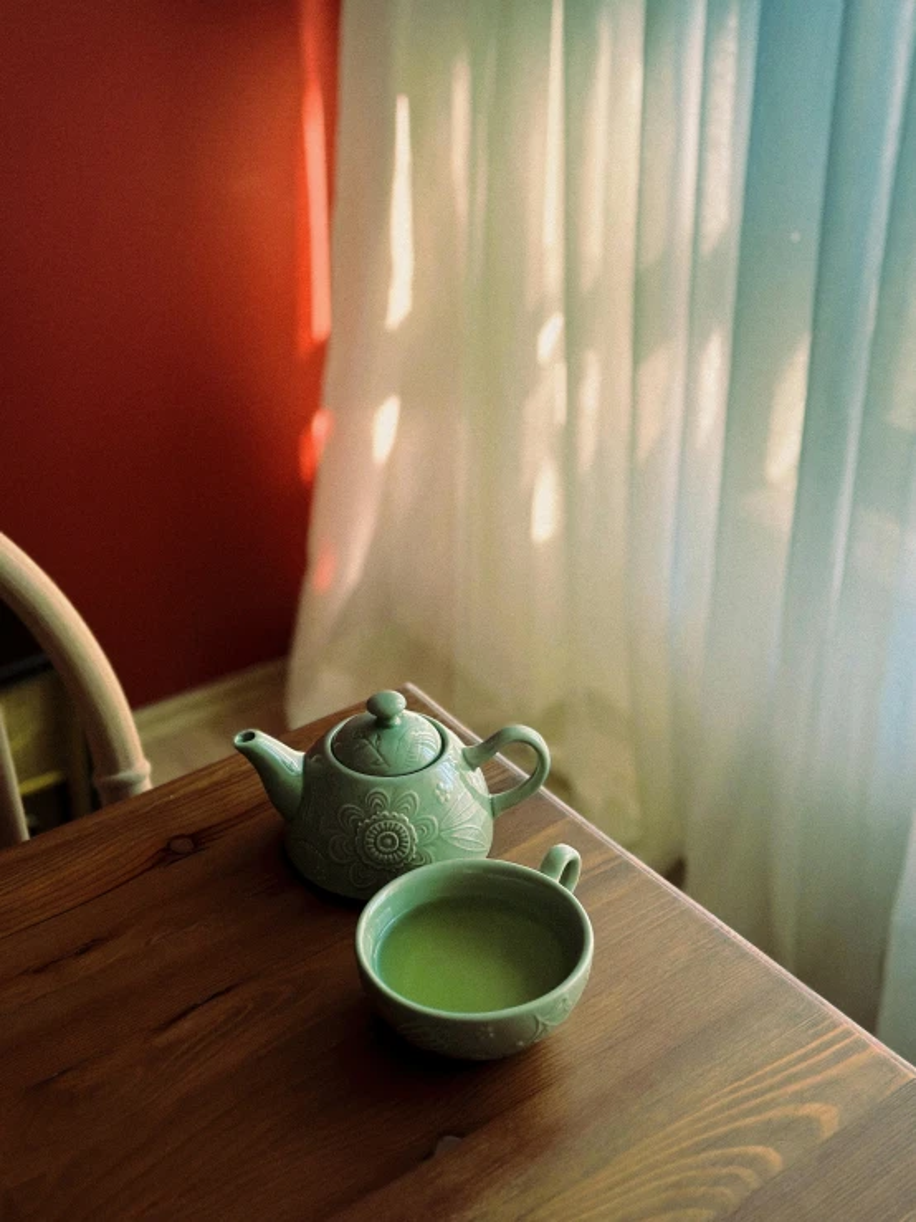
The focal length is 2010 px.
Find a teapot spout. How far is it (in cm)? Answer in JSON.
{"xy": [275, 769], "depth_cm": 117.7}
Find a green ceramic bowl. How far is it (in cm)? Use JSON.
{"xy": [496, 900], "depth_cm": 111.6}
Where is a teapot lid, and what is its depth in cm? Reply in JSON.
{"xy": [387, 738], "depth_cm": 116.0}
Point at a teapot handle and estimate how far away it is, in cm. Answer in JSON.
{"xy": [498, 746], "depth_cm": 117.9}
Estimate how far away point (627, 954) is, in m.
1.124
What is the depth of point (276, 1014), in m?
1.092
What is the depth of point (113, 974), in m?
1.118
